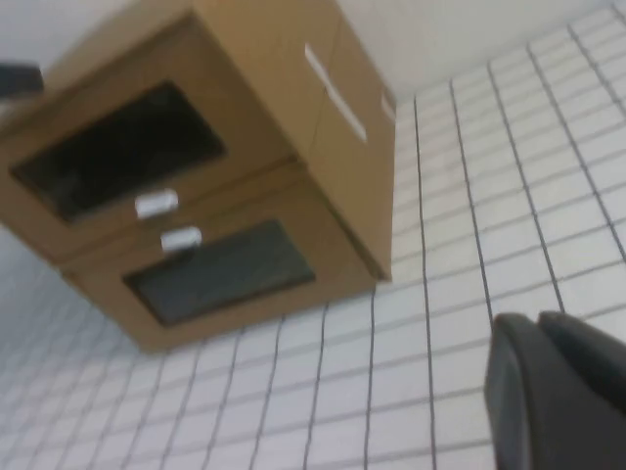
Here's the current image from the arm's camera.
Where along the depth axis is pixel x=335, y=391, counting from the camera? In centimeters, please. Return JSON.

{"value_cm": 45.4}

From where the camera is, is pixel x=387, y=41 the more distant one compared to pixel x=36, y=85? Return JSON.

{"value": true}

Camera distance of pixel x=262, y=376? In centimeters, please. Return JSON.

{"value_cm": 51.1}

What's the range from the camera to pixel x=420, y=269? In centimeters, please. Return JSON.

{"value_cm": 50.1}

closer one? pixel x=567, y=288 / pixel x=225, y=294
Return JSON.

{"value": "pixel x=567, y=288"}

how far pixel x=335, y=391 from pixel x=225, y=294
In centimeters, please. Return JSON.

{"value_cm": 15.0}

